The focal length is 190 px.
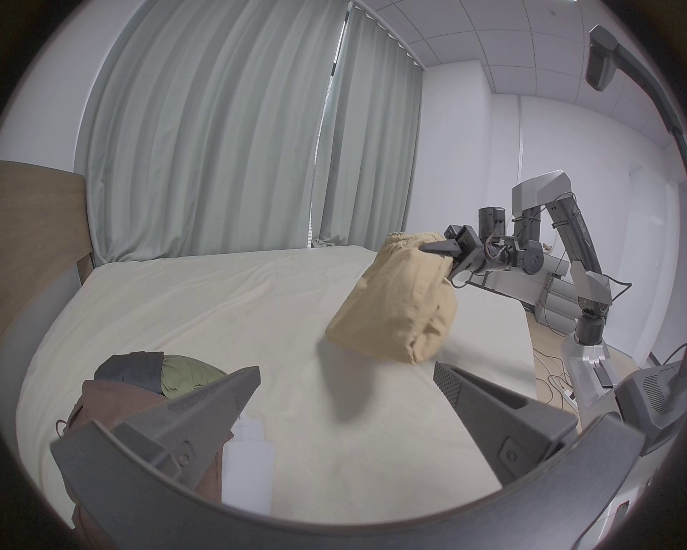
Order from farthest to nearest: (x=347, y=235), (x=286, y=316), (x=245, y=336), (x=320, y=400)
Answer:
1. (x=347, y=235)
2. (x=286, y=316)
3. (x=245, y=336)
4. (x=320, y=400)

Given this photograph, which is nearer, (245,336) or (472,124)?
(245,336)

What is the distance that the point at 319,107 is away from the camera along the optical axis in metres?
1.072

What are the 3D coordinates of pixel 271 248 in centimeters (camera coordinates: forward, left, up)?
(127.2, 51.3, 19.2)

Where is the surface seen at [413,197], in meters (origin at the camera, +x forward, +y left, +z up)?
(2.064, -0.854, 0.947)

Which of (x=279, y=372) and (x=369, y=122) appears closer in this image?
(x=279, y=372)

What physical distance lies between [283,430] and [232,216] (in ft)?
3.787

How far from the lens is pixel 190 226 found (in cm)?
85.8

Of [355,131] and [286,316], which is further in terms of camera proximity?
[355,131]

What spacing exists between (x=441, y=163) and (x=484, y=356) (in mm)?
2178

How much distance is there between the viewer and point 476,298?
2.693 ft

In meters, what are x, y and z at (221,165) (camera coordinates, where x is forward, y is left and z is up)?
(0.844, 0.691, 0.627)

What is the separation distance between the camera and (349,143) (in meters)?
1.317

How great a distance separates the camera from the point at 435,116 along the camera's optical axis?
1672mm

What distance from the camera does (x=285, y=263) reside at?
97.9 cm

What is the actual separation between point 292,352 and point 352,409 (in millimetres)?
175

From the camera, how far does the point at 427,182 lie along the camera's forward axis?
1.936m

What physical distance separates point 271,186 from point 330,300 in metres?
0.917

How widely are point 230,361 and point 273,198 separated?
1094 millimetres

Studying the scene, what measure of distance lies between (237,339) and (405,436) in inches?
15.26

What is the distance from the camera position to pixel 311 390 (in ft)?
0.976

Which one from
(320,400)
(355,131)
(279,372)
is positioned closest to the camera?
(320,400)

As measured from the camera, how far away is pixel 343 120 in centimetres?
119.9
